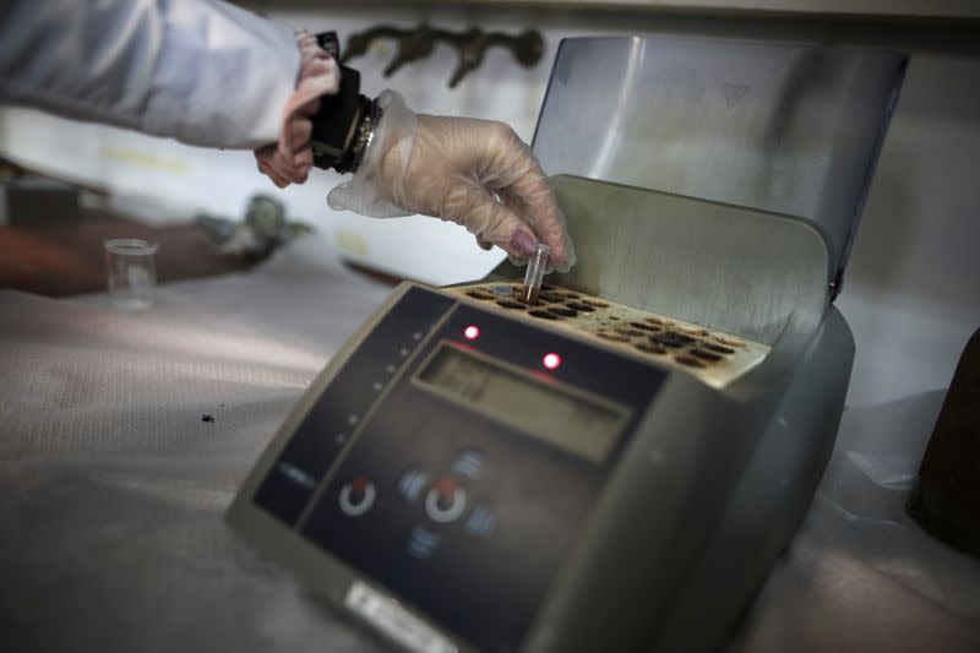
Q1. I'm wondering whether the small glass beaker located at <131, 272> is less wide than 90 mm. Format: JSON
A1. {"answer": true}

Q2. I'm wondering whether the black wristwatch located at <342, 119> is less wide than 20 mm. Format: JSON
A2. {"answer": false}

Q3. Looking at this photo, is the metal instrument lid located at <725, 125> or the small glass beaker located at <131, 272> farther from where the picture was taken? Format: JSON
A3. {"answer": "small glass beaker"}

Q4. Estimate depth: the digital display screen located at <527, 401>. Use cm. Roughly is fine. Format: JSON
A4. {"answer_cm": 37}

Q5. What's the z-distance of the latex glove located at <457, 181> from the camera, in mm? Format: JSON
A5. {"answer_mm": 527}

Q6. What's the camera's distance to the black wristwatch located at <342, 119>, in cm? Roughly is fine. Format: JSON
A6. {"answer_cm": 49}

